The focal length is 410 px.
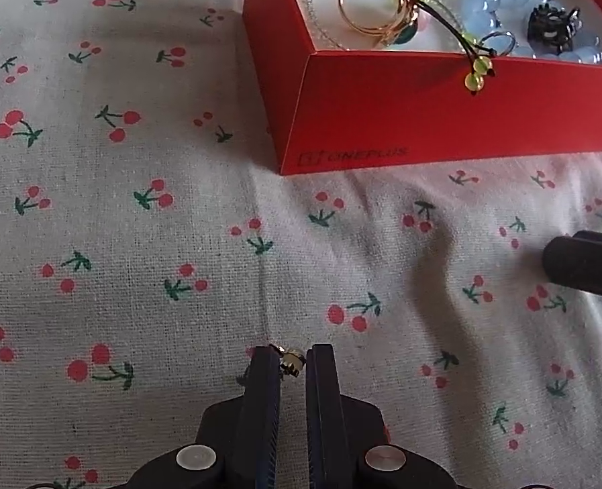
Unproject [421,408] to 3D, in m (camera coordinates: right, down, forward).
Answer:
(0.036, 0.050, 0.140)

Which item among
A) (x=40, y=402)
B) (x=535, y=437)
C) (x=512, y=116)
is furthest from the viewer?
(x=512, y=116)

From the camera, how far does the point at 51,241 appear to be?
0.136 metres

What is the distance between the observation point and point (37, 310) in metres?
0.128

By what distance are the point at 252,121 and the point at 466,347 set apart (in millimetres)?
110

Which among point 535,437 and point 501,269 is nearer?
point 535,437

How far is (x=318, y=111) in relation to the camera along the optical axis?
14.5cm

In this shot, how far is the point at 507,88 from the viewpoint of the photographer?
151 millimetres

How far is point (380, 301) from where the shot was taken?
0.155m

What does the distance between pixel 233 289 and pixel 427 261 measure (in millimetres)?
67

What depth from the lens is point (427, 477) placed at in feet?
0.241

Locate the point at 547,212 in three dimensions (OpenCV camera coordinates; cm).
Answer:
(10.2, -1.2, 18.4)

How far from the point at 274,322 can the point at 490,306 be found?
0.076 meters

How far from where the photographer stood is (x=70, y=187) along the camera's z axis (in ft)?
0.475

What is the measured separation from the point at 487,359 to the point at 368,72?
9.9 centimetres

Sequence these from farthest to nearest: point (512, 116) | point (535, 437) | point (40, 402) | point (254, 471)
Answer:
point (512, 116) > point (535, 437) > point (40, 402) > point (254, 471)

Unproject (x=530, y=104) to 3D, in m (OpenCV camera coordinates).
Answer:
(0.085, -0.051, 0.162)

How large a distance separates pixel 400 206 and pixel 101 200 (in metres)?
0.102

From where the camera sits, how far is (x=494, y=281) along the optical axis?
0.544 ft

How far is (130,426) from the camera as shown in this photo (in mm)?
121

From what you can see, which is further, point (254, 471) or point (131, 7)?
point (131, 7)

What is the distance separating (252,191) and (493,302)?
0.092 meters

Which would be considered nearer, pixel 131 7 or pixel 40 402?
pixel 40 402
